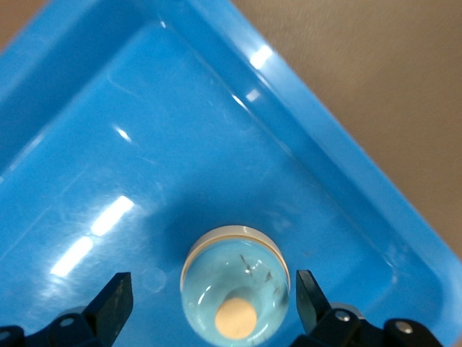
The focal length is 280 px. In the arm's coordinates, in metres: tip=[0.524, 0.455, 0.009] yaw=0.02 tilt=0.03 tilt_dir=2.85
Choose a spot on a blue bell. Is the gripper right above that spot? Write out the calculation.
Blue bell: pixel (234, 285)
Spot straight below the gripper: (214, 276)
Error right in the image ~ 0.013 m
Error up in the image ~ 0.009 m (as if seen from straight overhead; perspective puts the point's pixel below the landing spot)
Image right, in the arm's axes = (cos(yaw), sin(yaw)) = (cos(0.02), sin(0.02)) = (1.000, 0.020)
Image up, in the arm's axes = (-sin(yaw), cos(yaw)) = (-0.020, 1.000)
Move = error right * image right + error up * image up = 0.013 * (1.000, 0.020) + 0.009 * (-0.020, 1.000) = (0.013, 0.009) m
Goal = tip + move = (0.524, 0.455) + (0.013, 0.009) = (0.537, 0.464) m
Distance to move = sqrt(0.013**2 + 0.009**2) = 0.016 m
Lined up (within 0.02 m)? 0.016 < 0.02, so yes
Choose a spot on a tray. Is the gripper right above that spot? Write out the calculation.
Tray: pixel (145, 144)
Spot straight below the gripper: (214, 276)
Error right in the image ~ -0.039 m
Error up in the image ~ 0.078 m
Image right, in the arm's axes = (cos(yaw), sin(yaw)) = (cos(0.02), sin(0.02)) = (1.000, 0.020)
Image up, in the arm's axes = (-sin(yaw), cos(yaw)) = (-0.020, 1.000)
Move = error right * image right + error up * image up = -0.039 * (1.000, 0.020) + 0.078 * (-0.020, 1.000) = (-0.041, 0.077) m
Goal = tip + move = (0.524, 0.455) + (-0.041, 0.077) = (0.483, 0.532) m
Distance to move = sqrt((-0.041)**2 + 0.077**2) = 0.087 m
Lined up (within 0.02 m)? 0.087 >= 0.02, so no
